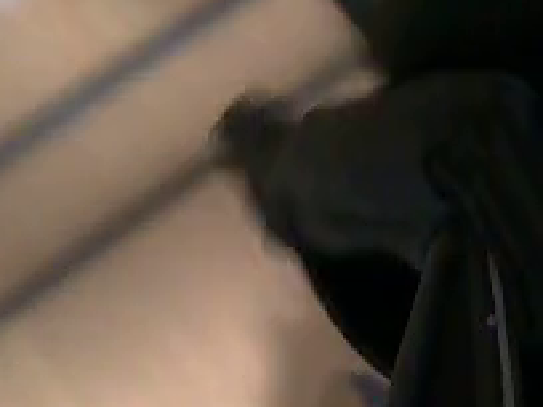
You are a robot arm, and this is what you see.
Has the point at x=73, y=150 got more than 3 m of space between it and the camera? Return JSON. -> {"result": false}
How much distance separates the camera from the point at x=246, y=49? Use m. Return JSON. -> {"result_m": 1.23}
Could you check if the point at x=105, y=144 is closer to the camera than 1.5 m? Return JSON. -> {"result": true}
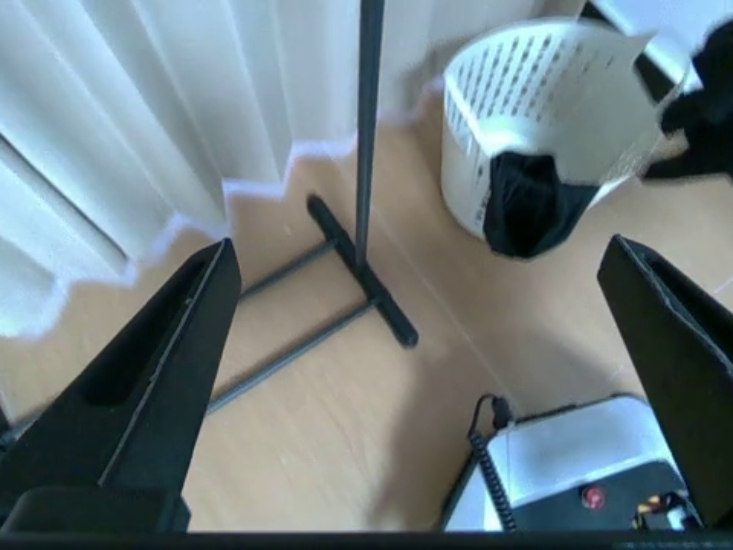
Has the point at x=390, y=141 got more than 3 m of space between it and the camera? Return JSON. -> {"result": false}
How much distance separates the camera from the point at x=43, y=295? Use m. Return JSON. -> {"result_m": 1.03}
Could you check if the point at x=28, y=410 is closer to the camera than 0.4 m? Return JSON. -> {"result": false}
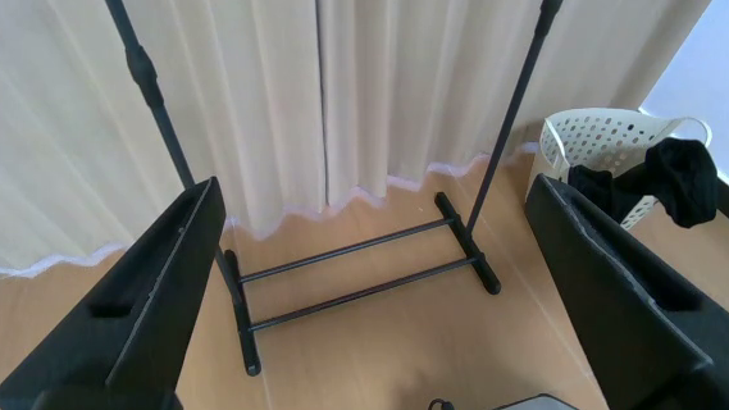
Has the point at x=356, y=377 got more than 2 m of space between it and the camera? Return JSON. -> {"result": false}
How much distance separates the camera from the point at x=670, y=162? Use m. Return JSON. -> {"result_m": 1.14}
Could you check if the point at x=648, y=16 is closer to the camera than 0.8 m? Return JSON. -> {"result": false}
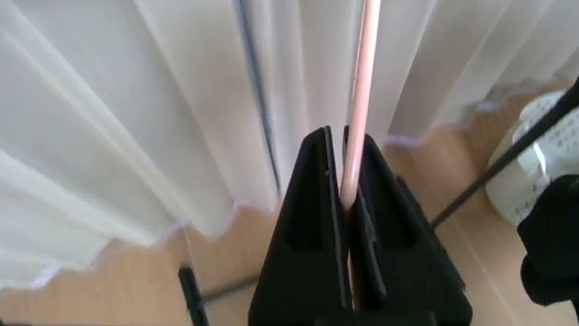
Has the point at x=248, y=253 got more than 0.5 m of space between it and the camera? Return JSON. -> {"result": true}
How much distance separates the camera from the point at x=148, y=60? Use m. Return JSON. -> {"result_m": 0.58}
Could you check if the point at x=160, y=207 is closer to the camera than 2.5 m? Return JSON. -> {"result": true}
